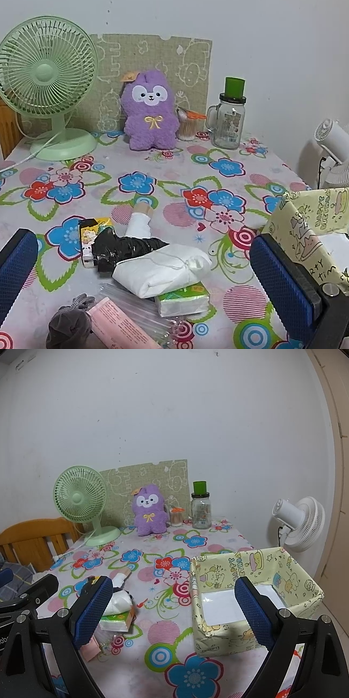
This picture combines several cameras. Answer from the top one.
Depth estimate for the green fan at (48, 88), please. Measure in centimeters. About 46.9 cm.
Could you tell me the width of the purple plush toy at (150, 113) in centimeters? About 13.6 cm.
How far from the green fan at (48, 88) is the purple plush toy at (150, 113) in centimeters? About 25.9 cm.
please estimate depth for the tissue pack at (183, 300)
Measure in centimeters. About 22.3 cm.
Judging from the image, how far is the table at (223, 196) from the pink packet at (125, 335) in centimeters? About 32.4 cm.
